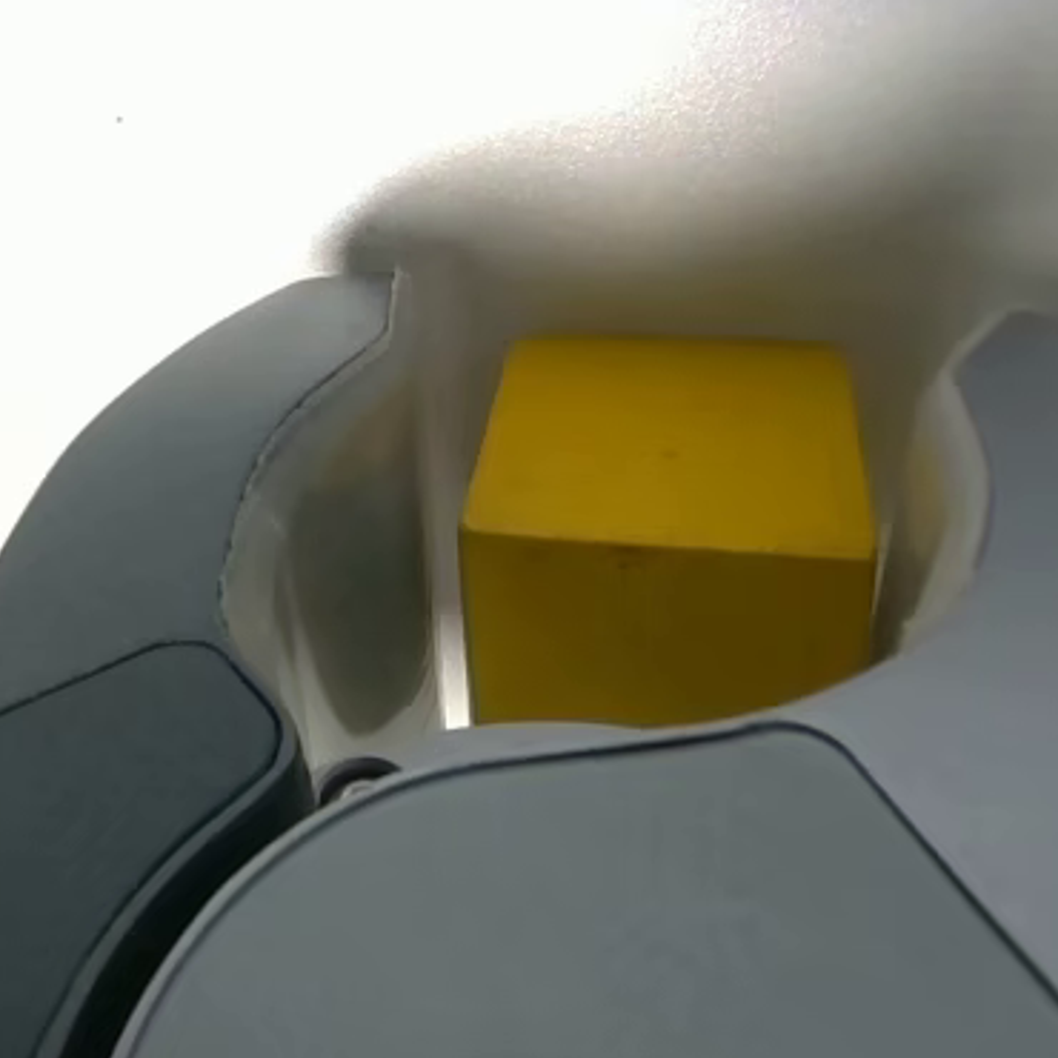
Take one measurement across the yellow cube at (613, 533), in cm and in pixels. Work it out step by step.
Actual span ≈ 3.9 cm
Edge pixels: (461, 533), (873, 533)
Span in the image = 873 − 461 = 412 px
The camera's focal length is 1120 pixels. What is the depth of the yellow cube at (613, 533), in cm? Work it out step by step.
Distance from the camera = focal length × actual span ÷ span in the image = 1120 × 3.9 ÷ 412 = 10.6 cm
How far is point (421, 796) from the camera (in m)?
0.060
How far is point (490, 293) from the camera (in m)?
0.141
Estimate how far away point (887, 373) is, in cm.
13.5
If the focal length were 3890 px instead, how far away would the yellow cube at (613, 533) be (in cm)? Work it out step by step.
Distance from the camera = focal length × actual span ÷ span in the image = 3890 × 3.9 ÷ 412 = 36.8 cm
